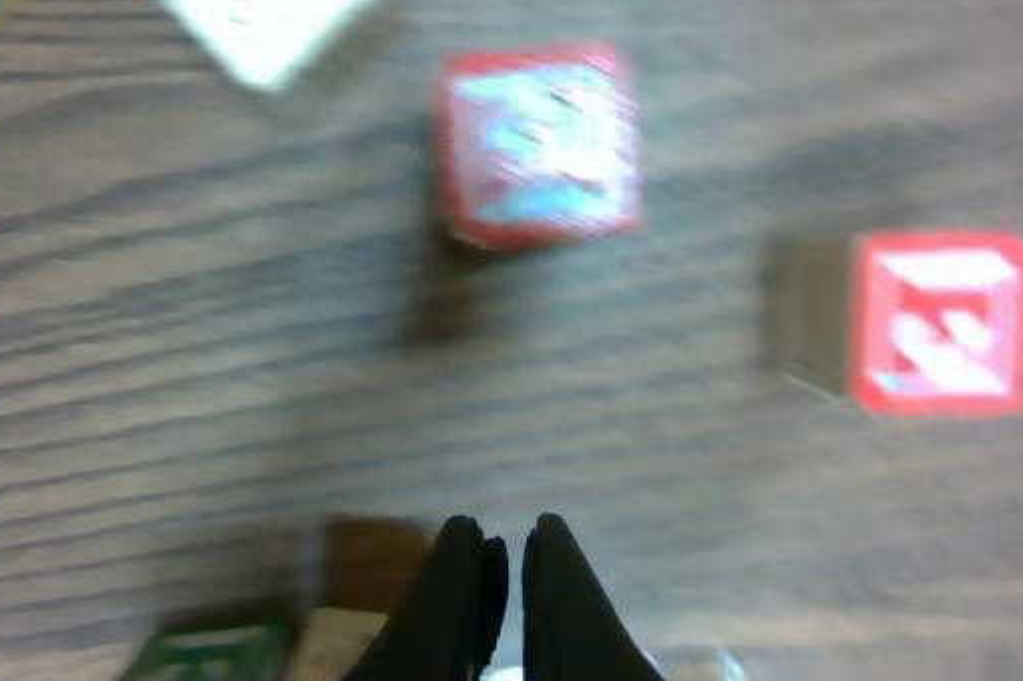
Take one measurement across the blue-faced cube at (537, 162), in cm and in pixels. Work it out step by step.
Physical span ≈ 3.0 cm
Edges: (529, 50), (544, 244)
Span in the image = √((544 − 529)² + (244 − 50)²) = 195 px
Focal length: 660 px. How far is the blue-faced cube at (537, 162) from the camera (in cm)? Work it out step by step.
Distance from the camera = focal length × physical span ÷ span in the image = 660 × 3.0 ÷ 195 = 10.2 cm
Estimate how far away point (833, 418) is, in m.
0.14
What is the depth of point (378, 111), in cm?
13.1
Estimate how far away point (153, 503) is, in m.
0.14
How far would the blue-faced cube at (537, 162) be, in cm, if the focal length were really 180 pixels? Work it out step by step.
Distance from the camera = focal length × physical span ÷ span in the image = 180 × 3.0 ÷ 195 = 2.8 cm
